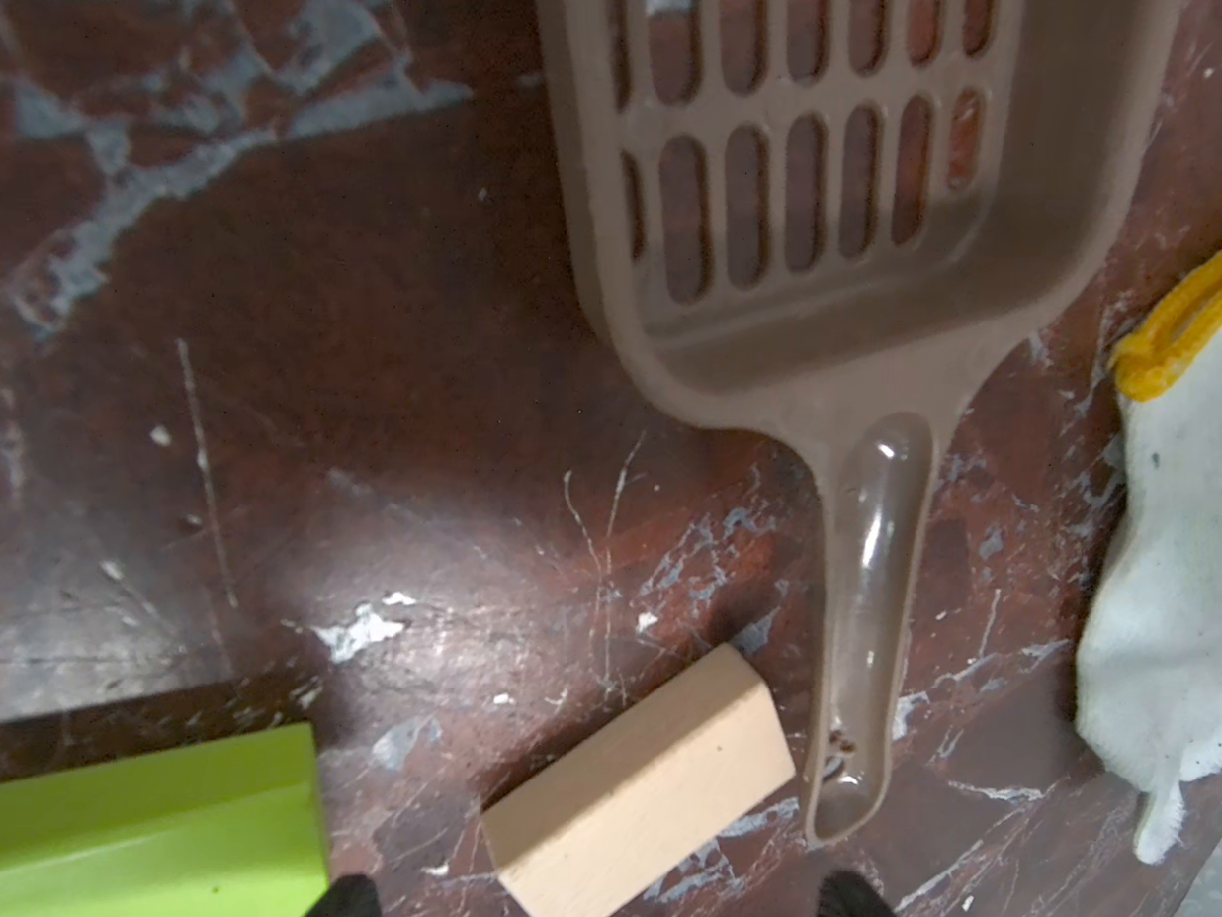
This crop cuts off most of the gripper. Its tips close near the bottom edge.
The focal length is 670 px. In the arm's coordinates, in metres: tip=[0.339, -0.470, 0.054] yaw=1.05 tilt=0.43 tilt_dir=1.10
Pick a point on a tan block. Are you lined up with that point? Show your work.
Tan block: at (646, 791)
Going straight down, the gripper lands at: (516, 735)
Offset right in the picture ≈ 0.021 m
Offset up in the picture ≈ -0.008 m
Picture right, in the arm's axes = (cos(yaw), sin(yaw)) = (cos(1.05), sin(1.05)) = (0.498, 0.867)
Picture up, in the arm's axes = (-sin(yaw), cos(yaw)) = (-0.867, 0.498)
Move = offset right * picture right + offset up * picture up = 0.021 * (0.498, 0.867) + (-0.008) * (-0.867, 0.498) = (0.017, 0.014) m
Target = tip + move = (0.339, -0.470) + (0.017, 0.014) = (0.356, -0.456) m
Length of the move = sqrt(0.017^2 + 0.014^2) = 0.022 m
Lined up (within 0.02 m)? 0.022 >= 0.02, so no
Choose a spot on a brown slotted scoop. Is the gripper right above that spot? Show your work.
Brown slotted scoop: at (817, 272)
Going straight down, the gripper lands at: (516, 735)
Offset right in the picture ≈ 0.056 m
Offset up in the picture ≈ 0.075 m
Picture right, in the arm's axes = (cos(yaw), sin(yaw)) = (cos(1.05), sin(1.05)) = (0.498, 0.867)
Picture up, in the arm's axes = (-sin(yaw), cos(yaw)) = (-0.867, 0.498)
Move = offset right * picture right + offset up * picture up = 0.056 * (0.498, 0.867) + 0.075 * (-0.867, 0.498) = (-0.037, 0.086) m
Target = tip + move = (0.339, -0.470) + (-0.037, 0.086) = (0.302, -0.384) m
Length of the move = sqrt((-0.037)^2 + 0.086^2) = 0.094 m
Lined up (within 0.02 m)? 0.094 >= 0.02, so no
